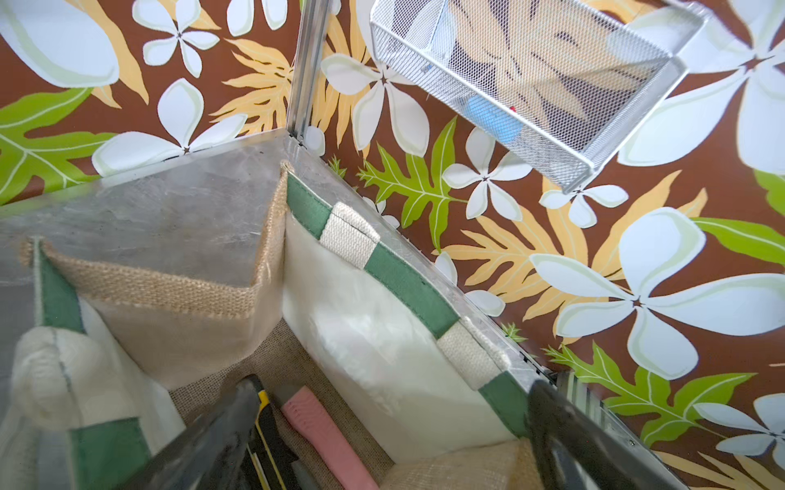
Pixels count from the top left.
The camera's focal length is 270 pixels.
From the tips of the fingers, how far is it to the yellow-and-black art knife at (x=268, y=429)? -> Around 24.2 cm.
